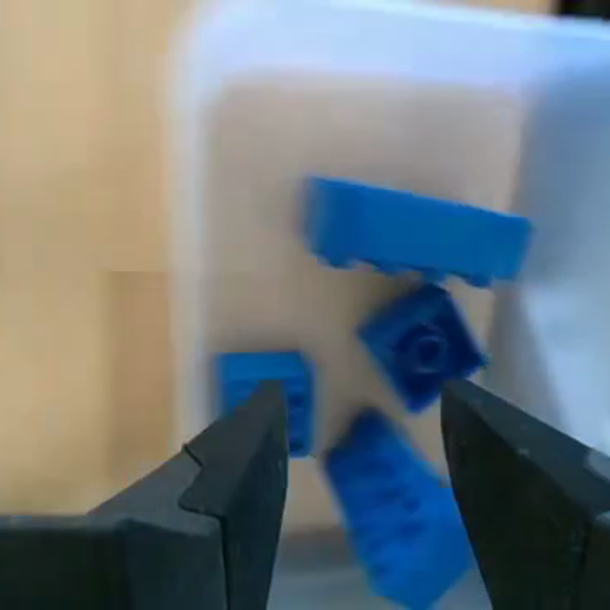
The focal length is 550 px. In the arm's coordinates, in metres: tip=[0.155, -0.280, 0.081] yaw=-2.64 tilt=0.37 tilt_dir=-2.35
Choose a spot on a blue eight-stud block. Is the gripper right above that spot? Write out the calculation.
Blue eight-stud block: pixel (244, 366)
Where the gripper would land: (250, 308)
Error right in the image ≈ -0.005 m
Error up in the image ≈ -0.017 m
Image right, in the arm's axes = (cos(yaw), sin(yaw)) = (cos(-2.64), sin(-2.64)) = (-0.877, -0.481)
Image up, in the arm's axes = (-sin(yaw), cos(yaw)) = (0.481, -0.877)
Move = error right · image right + error up · image up = -0.005 · (-0.877, -0.481) + (-0.017) · (0.481, -0.877) = (-0.004, 0.017) m
Goal = tip + move = (0.155, -0.280) + (-0.004, 0.017) = (0.151, -0.263) m
Length of the move = √((-0.004)² + 0.017²) = 0.017 m
Lined up (within 0.02 m)? 0.017 < 0.02, so yes
